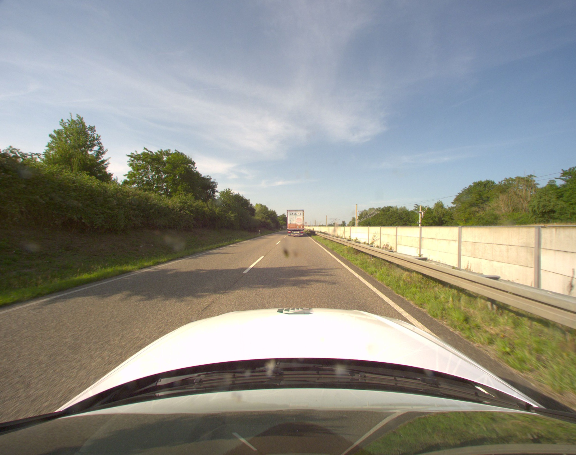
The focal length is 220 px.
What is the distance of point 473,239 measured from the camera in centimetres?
1448

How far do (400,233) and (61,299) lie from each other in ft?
88.2

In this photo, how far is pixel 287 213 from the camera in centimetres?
3202

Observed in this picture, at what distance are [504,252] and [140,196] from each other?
2613 centimetres

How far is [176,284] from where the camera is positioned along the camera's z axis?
596 cm

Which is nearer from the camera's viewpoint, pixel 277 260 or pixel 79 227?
pixel 277 260

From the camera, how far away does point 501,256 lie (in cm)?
1242

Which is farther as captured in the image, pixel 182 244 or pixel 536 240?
pixel 182 244

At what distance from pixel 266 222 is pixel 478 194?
253ft

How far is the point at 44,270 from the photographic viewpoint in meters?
7.67

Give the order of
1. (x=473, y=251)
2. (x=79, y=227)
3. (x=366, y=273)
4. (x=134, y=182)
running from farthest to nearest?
(x=134, y=182) > (x=473, y=251) > (x=79, y=227) > (x=366, y=273)

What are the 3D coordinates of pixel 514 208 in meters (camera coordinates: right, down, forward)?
(55.10, -4.52, 51.86)

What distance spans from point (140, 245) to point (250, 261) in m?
8.06

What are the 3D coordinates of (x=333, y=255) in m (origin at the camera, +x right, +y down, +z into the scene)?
(2.39, 1.46, 11.41)

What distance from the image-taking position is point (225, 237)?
90.3 ft

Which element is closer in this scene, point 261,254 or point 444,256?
point 261,254

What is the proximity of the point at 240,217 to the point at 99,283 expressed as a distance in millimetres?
36795

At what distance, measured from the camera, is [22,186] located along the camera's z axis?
985 cm

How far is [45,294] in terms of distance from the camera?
5173 mm

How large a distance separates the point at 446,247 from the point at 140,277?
2004 centimetres

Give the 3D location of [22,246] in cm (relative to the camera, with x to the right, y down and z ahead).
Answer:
(-1001, 72, 837)

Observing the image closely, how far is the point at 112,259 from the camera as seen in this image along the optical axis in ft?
34.6

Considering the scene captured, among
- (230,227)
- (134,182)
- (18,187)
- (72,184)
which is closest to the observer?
(18,187)
